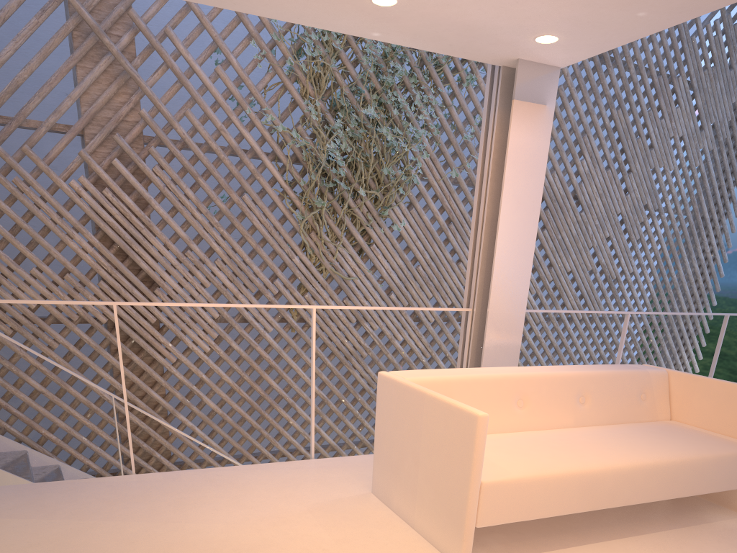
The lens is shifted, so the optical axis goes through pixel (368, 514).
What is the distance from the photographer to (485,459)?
4.47 ft

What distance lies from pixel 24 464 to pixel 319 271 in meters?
1.80

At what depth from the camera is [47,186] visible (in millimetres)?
3739

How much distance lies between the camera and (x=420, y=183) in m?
3.32

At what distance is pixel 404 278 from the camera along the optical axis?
11.4 ft

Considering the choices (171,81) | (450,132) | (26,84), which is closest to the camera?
(450,132)

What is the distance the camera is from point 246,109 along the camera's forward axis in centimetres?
276

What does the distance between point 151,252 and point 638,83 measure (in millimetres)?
3312

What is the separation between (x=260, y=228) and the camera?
2.98 meters

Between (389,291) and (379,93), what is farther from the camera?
(389,291)

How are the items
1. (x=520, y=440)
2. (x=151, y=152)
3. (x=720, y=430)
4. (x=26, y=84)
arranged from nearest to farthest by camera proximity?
1. (x=520, y=440)
2. (x=720, y=430)
3. (x=151, y=152)
4. (x=26, y=84)

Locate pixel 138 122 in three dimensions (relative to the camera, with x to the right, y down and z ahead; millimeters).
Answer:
(-1028, -1755, 2647)

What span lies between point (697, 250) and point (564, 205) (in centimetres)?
155

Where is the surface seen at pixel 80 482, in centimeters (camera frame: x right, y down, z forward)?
(-82, -9, 169)

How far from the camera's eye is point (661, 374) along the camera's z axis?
1849mm

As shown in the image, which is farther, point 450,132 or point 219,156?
point 450,132

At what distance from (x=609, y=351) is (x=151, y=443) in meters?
3.46

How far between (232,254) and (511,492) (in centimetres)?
231

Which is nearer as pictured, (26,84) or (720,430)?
(720,430)

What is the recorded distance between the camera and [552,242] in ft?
12.9

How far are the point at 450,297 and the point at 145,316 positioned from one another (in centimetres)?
184

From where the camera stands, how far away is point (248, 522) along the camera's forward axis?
1492mm

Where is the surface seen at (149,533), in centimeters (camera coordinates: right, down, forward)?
(-52, 5, 140)
